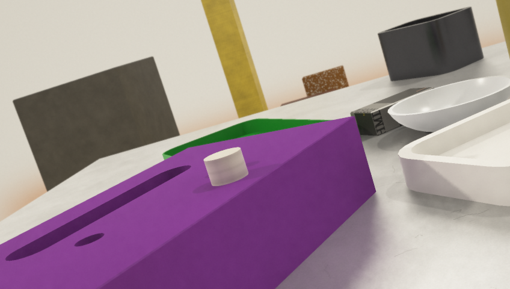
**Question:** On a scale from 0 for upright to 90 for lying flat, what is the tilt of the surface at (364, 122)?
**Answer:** 0 deg.

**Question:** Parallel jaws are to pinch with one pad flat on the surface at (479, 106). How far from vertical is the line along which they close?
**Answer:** 57 deg.

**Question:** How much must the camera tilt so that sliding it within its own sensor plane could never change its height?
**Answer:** 80 deg.

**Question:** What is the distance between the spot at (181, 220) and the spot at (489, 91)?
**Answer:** 29 cm.

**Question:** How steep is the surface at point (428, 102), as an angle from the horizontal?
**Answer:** 53 deg.

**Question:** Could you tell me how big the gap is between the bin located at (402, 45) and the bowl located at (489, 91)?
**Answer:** 19 cm.

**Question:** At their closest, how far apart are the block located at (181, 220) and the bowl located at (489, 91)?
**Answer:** 8 cm.

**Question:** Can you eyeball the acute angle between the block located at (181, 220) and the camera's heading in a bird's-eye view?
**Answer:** 37 deg.

